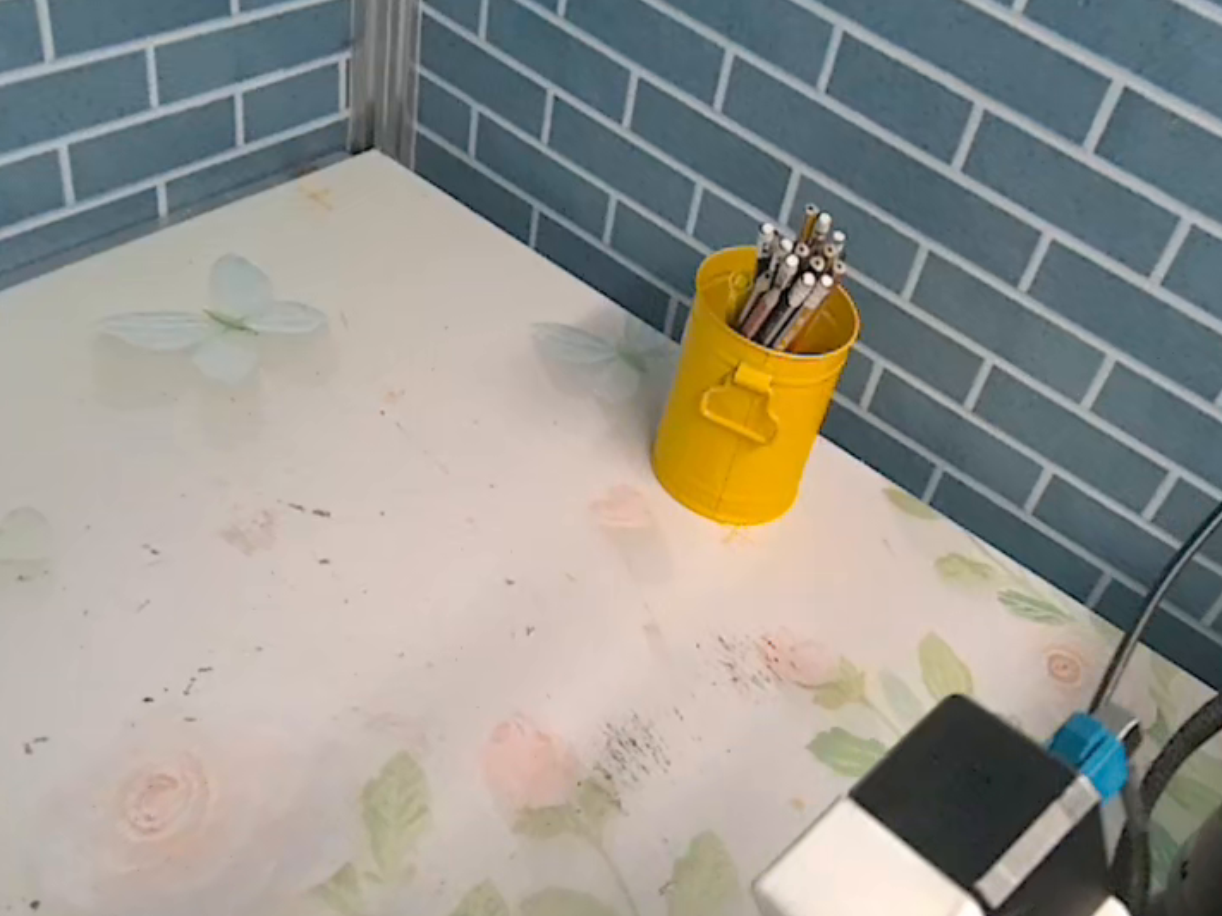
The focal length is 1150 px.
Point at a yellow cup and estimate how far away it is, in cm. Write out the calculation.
Pixel: (750, 397)
Opposite edges: (679, 363), (822, 418)
Apparent size = sqrt((822 - 679)**2 + (418 - 363)**2) = 153 px
Actual size ~ 8.2 cm
Distance from the camera = focal length * actual size / apparent size = 1150 * 8.2 / 153 = 61.6 cm
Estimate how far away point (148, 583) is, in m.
0.533
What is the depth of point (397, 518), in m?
0.600
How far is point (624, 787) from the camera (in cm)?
53.1
